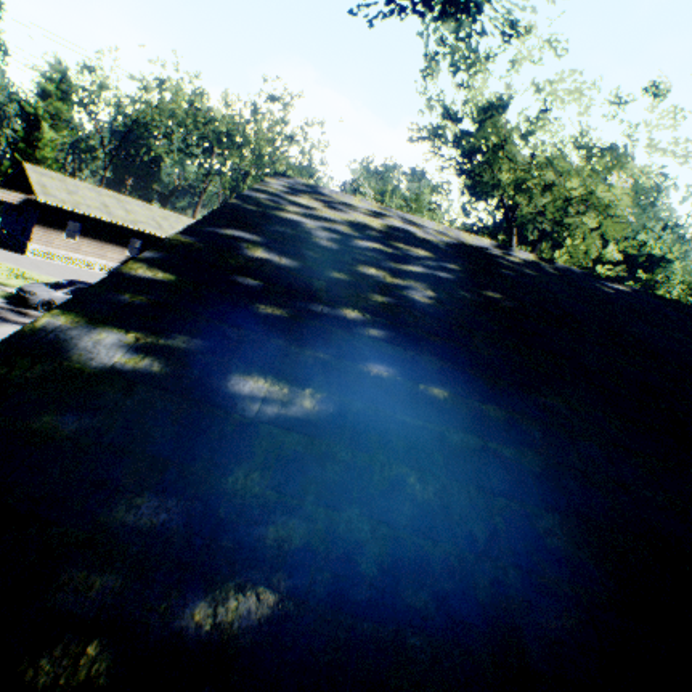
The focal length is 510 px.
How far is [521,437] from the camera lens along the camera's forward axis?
2.64 m

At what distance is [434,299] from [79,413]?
112 inches

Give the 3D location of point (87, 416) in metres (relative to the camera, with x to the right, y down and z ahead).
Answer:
(-0.93, 0.25, 1.87)

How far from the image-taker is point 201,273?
10.5 ft

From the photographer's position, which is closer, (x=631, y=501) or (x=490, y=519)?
(x=490, y=519)

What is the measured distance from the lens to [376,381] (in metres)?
2.70

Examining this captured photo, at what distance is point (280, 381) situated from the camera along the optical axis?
243cm

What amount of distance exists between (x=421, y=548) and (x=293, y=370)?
3.52 feet

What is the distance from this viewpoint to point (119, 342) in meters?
2.31

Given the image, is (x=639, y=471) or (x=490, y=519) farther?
(x=639, y=471)

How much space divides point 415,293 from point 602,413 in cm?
161

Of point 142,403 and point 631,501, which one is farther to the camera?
point 631,501

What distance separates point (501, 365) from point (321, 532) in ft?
6.63

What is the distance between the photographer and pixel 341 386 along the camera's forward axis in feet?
8.37

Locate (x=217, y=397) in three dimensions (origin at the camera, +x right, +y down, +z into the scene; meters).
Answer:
(-0.54, 0.21, 2.18)

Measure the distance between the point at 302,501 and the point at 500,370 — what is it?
189 centimetres

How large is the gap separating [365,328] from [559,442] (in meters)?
1.28

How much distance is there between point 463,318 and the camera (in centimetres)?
392

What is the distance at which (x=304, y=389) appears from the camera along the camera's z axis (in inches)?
95.7

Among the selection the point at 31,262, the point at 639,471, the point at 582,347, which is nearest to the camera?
the point at 639,471

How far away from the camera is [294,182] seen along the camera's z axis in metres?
6.51

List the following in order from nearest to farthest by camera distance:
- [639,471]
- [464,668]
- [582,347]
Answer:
[464,668], [639,471], [582,347]

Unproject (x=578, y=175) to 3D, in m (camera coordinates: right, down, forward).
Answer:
(11.06, -8.11, 23.87)
